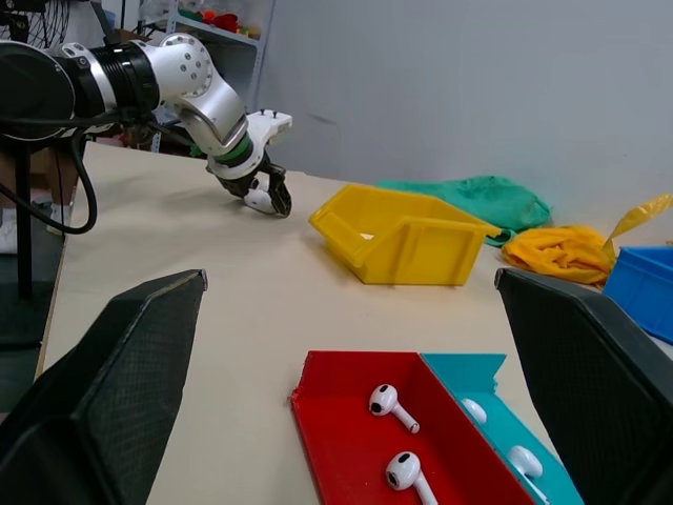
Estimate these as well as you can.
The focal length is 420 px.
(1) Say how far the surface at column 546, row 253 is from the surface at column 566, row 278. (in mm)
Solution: Roughly 60 mm.
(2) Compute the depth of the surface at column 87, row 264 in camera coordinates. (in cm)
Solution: Roughly 33 cm.
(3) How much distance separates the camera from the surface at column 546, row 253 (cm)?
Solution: Roughly 70 cm.
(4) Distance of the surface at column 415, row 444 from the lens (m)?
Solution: Roughly 0.23 m.
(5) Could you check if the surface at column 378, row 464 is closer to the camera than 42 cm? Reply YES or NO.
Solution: YES.
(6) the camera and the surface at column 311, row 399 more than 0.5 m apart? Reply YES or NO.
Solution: NO.
